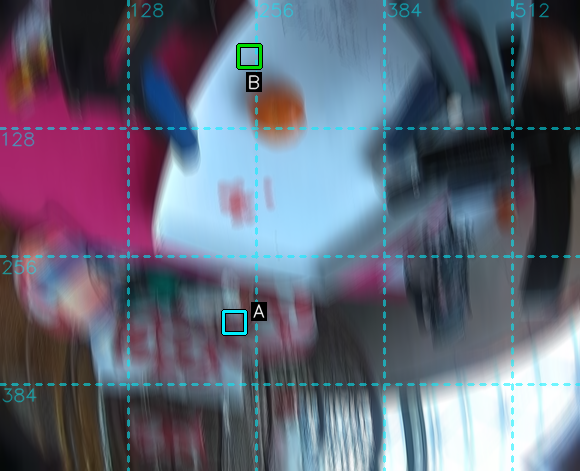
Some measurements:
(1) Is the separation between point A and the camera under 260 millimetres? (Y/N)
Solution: N
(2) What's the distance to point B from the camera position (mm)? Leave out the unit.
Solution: 127
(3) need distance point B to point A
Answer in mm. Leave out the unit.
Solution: 443
